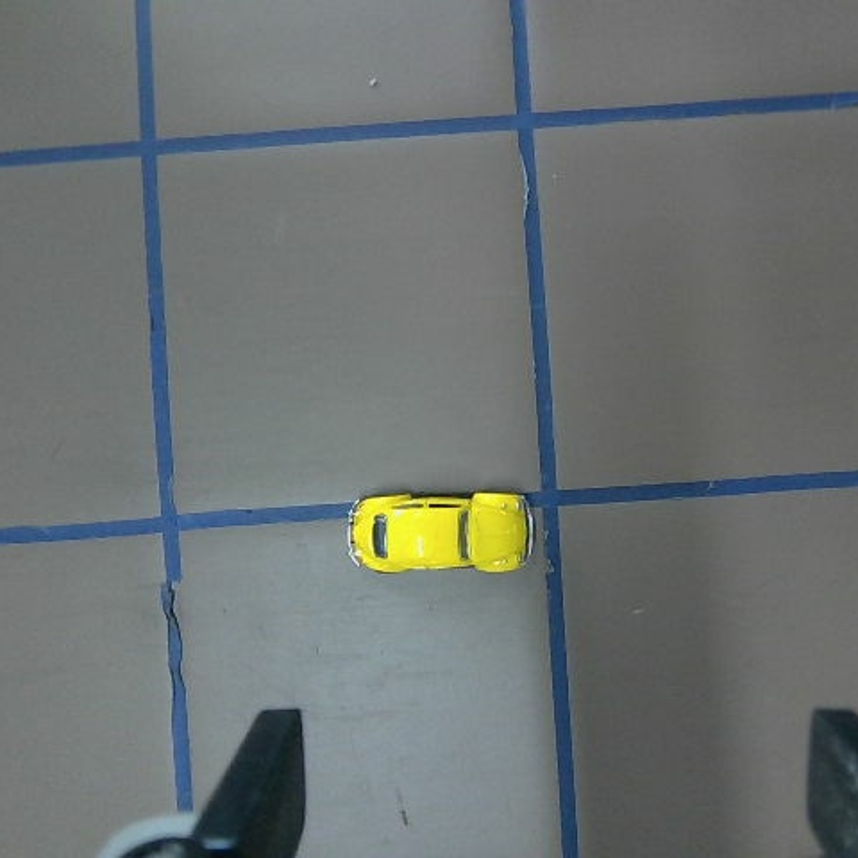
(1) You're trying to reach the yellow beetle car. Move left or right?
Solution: left
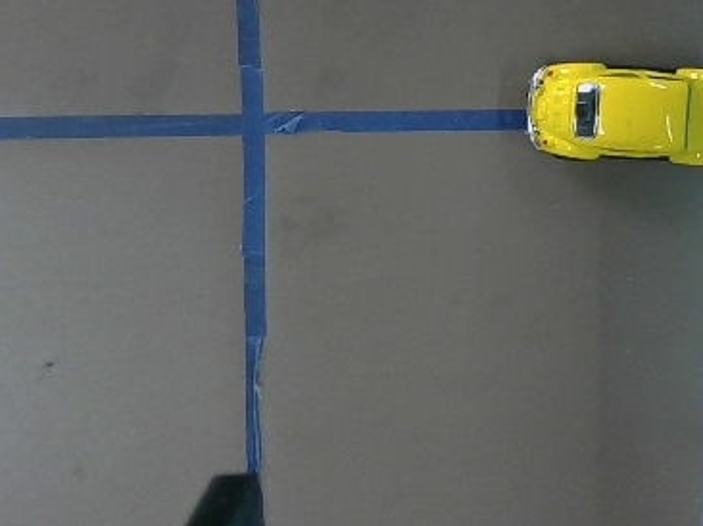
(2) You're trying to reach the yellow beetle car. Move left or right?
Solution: right
